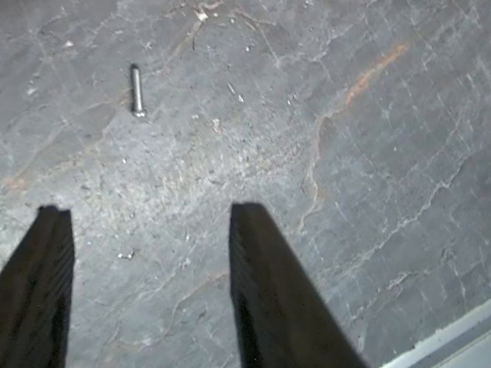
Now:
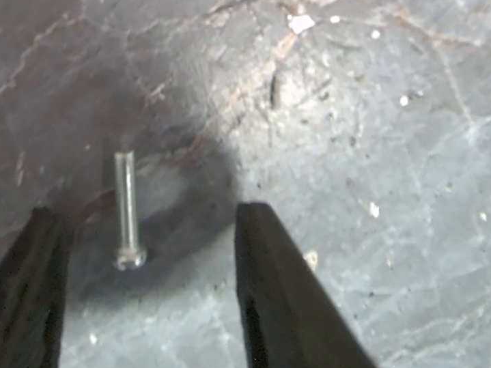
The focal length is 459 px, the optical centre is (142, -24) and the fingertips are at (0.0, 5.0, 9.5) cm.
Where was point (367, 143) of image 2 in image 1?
[234, 67]
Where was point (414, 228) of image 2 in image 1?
[259, 107]
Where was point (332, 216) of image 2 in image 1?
[222, 101]
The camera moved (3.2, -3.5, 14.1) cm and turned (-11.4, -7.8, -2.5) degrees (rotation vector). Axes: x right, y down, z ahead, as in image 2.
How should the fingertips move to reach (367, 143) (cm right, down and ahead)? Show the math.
Same point in image 1: (234, 67)
Lens distortion: small
With the camera's turn undone = (234, 67) rotated by (11.4, 7.8, 2.5) degrees = (297, -19)
Disparity in y = -19 - 143 = -162 px
Pixels from centre = -19 - (-24) = 5 px
Depth = (focal length × move down - pixels from centre × move ahead) / disparity = (459 × (-3.5) - 5 × 14.1) / (-162) = (-1606.5 - 70.5) / (-162) = -1677 / (-162) = 10.4 cm
Right of the camera ≈ 5.1 cm
Down from the camera ≈ 3.5 cm
From the fingertips = (right, down, depth) - fingertips = (5.1, 3.5, 10.4) - (0.0, 5.0, 9.5) = (5.1, -1.5, 0.9) cm
Would the fingertips close on that exact spot? no
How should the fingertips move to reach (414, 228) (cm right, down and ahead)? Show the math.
Same point in image 1: (259, 107)
Lens distortion: small
With the camera's turn undone = (259, 107) rotated by (11.4, 7.8, 2.5) degrees = (319, 22)
Disparity in y = 22 - 228 = -206 px
Pixels from centre = 22 - (-24) = 46 px
Depth = (focal length × move down - pixels from centre × move ahead) / disparity = (459 × (-3.5) - 46 × 14.1) / (-206) = (-1606.5 - 648.6) / (-206) = -2255.1 / (-206) = 10.9 cm
Right of the camera ≈ 6.4 cm
Down from the camera ≈ 5.6 cm
From the fingertips = (right, down, depth) - fingertips = (6.4, 5.6, 10.9) - (0.0, 5.0, 9.5) = (6.4, 0.6, 1.4) cm
Would the fingertips close on that exact spot? no
